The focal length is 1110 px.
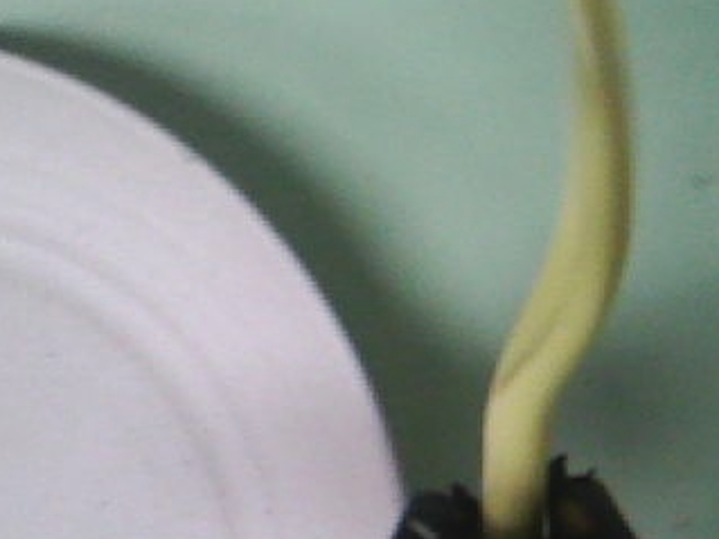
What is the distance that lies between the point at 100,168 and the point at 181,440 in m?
0.054

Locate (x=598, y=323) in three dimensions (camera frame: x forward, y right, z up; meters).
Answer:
(0.127, 0.028, -0.006)

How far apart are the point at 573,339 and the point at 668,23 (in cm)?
11.3

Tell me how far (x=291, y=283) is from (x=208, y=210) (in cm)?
2.2

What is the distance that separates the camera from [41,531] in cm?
22.3

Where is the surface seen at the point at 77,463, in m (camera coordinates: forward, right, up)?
(0.224, -0.054, -0.037)

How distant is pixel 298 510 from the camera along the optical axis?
0.698ft

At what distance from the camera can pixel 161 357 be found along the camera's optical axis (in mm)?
223

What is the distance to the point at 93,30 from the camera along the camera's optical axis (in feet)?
0.774

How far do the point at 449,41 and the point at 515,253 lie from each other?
0.148ft

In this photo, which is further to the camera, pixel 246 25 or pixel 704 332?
pixel 246 25

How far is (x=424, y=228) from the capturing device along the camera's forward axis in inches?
8.60

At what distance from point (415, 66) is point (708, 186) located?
6.3cm

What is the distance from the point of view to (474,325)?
0.214 metres

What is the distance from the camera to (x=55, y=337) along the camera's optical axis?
22.8 centimetres

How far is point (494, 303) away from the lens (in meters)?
0.214

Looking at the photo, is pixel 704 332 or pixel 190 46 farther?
pixel 190 46

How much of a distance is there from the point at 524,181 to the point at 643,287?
0.031m

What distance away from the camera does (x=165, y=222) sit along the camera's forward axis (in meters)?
0.214

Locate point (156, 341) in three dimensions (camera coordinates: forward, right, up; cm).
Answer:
(22.4, -3.9, -1.4)
